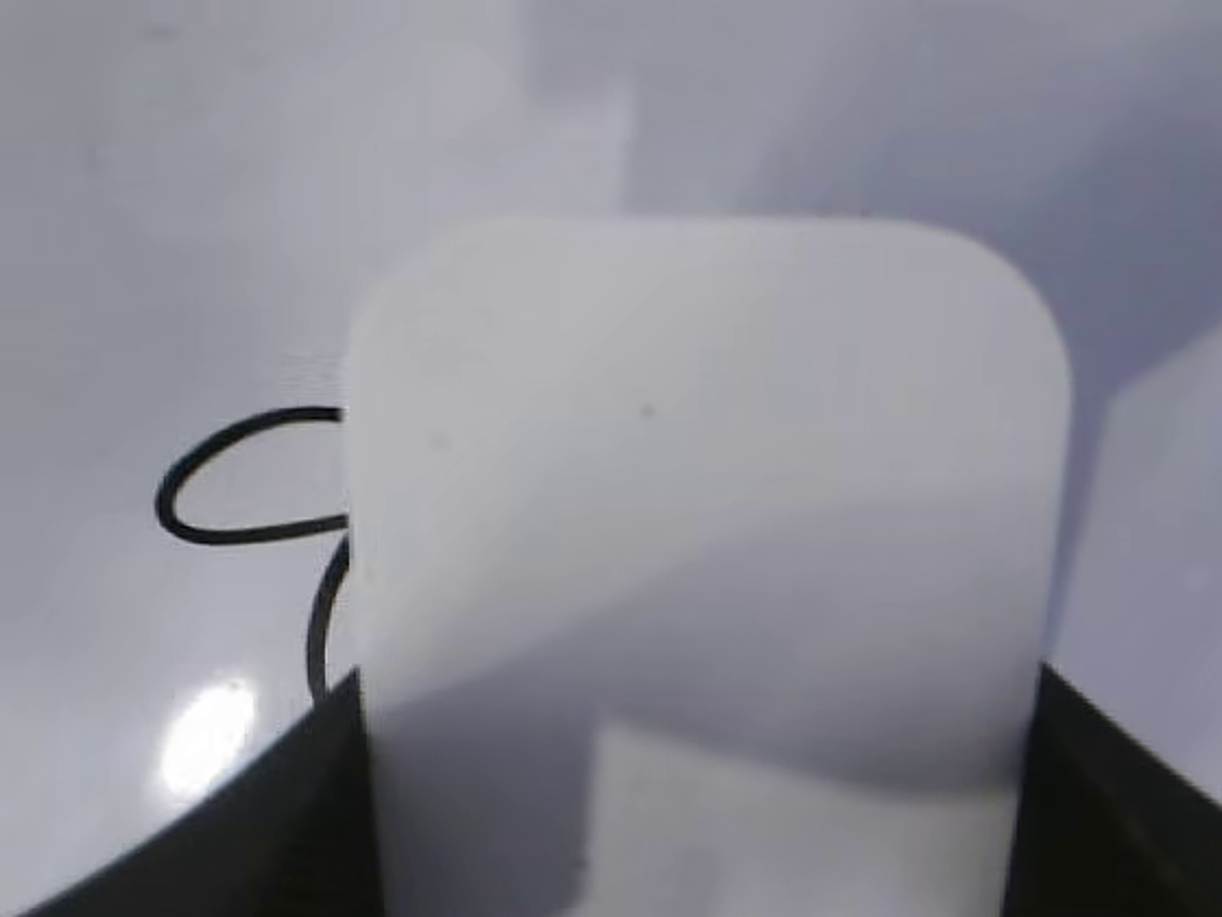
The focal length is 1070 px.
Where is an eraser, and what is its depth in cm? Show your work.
Position in the image: (699, 503)
Opposite edges: (350, 633), (1044, 633)
Apparent size = 1044 - 350 = 694 px
Actual size ≈ 6.3 cm
Depth = focal length · actual size / apparent size = 1070 · 6.3 / 694 = 9.7 cm
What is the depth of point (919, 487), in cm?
9.4
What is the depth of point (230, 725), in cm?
17.6
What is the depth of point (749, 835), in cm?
10.3
